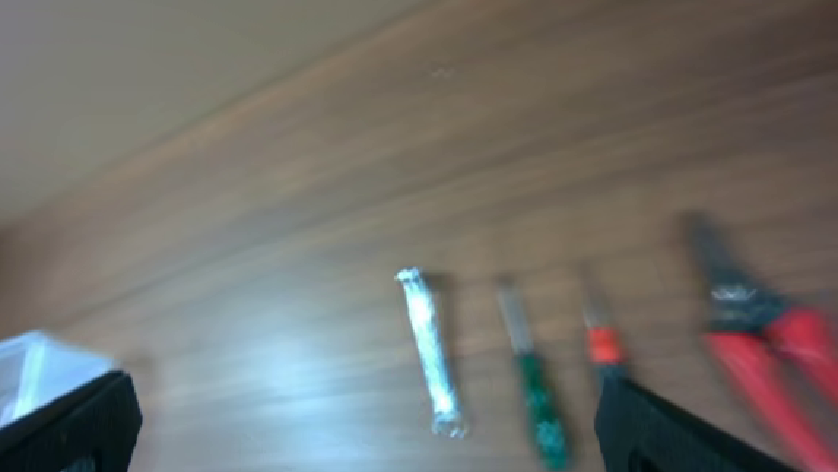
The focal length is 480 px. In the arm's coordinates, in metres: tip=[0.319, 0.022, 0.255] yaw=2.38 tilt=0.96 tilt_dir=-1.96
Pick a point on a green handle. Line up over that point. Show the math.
Green handle: at (548, 428)
Going straight down, the gripper lands at: (551, 431)
Error right in the picture: about -0.002 m
Error up in the picture: about 0.001 m
Picture right, in the arm's axes = (cos(yaw), sin(yaw)) = (cos(2.38), sin(2.38)) = (-0.724, 0.690)
Picture up, in the arm's axes = (-sin(yaw), cos(yaw)) = (-0.690, -0.724)
Move = error right * picture right + error up * picture up = -0.002 * (-0.724, 0.690) + 0.001 * (-0.690, -0.724) = (0.001, -0.002) m
New position = tip + move = (0.319, 0.022) + (0.001, -0.002) = (0.320, 0.020) m
Distance to move = sqrt(0.001^2 + (-0.002)^2) = 0.002 m
Lined up already (within 0.02 m)? 0.002 < 0.02, so yes
